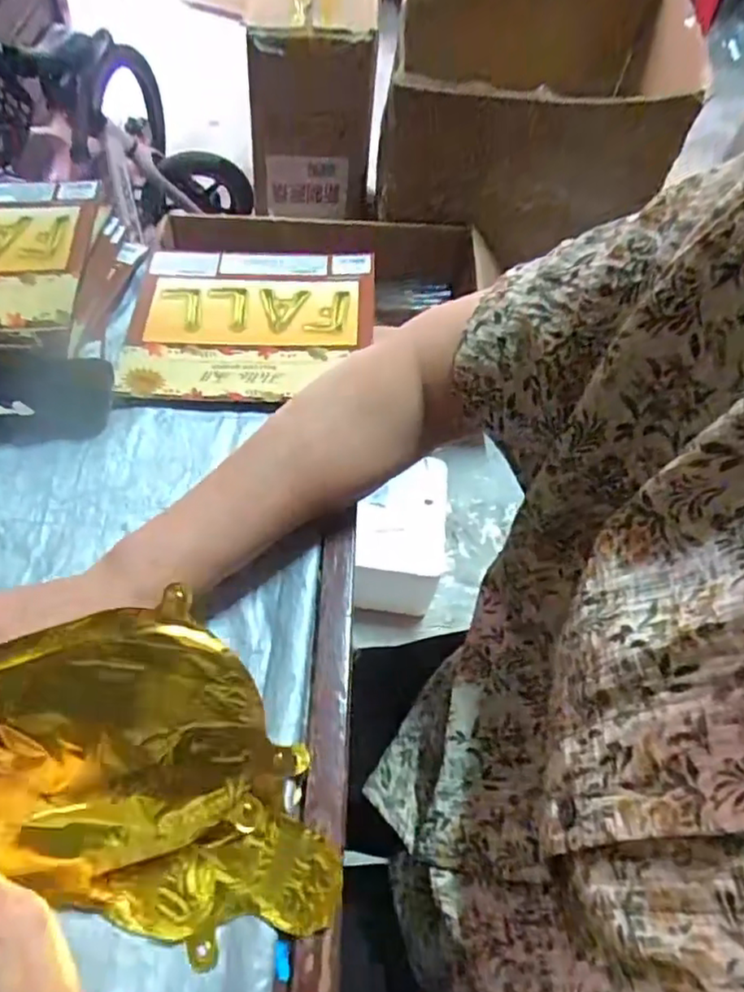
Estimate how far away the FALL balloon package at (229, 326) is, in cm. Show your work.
Opposite edges: (127, 328), (373, 331)
Real size: about 19.6 cm
Apparent size = sqrt((373 - 127)^2 + (331 - 328)^2) = 246 px
Focal length: about 640 px
Depth = focal length * real size / apparent size = 640 * 19.6 / 246 = 51.0 cm
